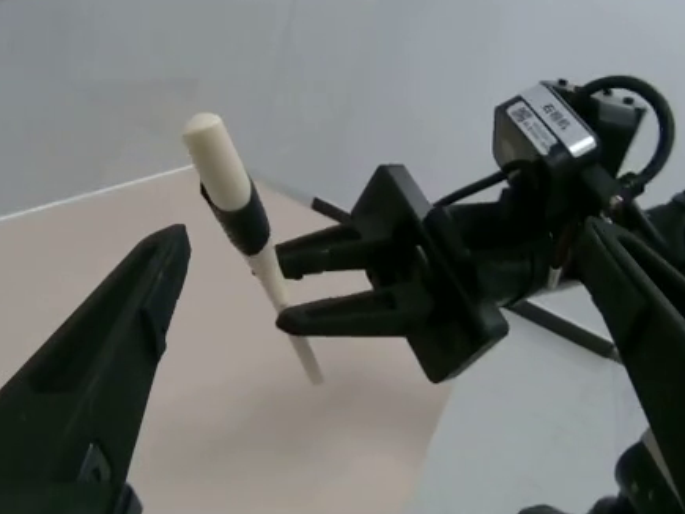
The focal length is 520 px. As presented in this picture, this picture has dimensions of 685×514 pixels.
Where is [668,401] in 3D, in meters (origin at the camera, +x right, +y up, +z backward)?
(0.060, -0.026, -0.092)

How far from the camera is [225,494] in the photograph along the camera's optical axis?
0.445 m

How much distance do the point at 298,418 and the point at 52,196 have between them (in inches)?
20.37

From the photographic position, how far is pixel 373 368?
2.232 ft

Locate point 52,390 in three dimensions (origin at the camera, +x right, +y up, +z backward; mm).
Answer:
(-46, -21, -82)

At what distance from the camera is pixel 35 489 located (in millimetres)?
65

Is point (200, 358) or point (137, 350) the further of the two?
point (200, 358)

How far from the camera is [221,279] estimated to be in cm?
74.3

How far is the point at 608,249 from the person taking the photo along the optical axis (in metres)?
0.115

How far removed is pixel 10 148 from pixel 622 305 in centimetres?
76.9

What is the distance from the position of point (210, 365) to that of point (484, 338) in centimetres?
40.1

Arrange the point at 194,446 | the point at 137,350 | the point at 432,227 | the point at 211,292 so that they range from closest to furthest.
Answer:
the point at 137,350 → the point at 432,227 → the point at 194,446 → the point at 211,292

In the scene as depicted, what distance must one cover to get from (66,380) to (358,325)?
0.621ft

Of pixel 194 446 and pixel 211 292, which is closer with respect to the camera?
pixel 194 446

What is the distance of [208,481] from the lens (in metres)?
0.450

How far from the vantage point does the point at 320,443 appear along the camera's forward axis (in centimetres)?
53.4

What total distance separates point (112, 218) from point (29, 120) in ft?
0.564

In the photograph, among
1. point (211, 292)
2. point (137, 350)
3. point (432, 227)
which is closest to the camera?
point (137, 350)

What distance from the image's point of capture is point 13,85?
0.648 meters

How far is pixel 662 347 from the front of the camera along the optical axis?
0.309ft

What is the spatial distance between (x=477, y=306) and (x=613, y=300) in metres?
0.152

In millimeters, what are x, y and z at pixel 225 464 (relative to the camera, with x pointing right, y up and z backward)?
(-107, -192, -473)

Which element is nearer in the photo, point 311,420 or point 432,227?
point 432,227
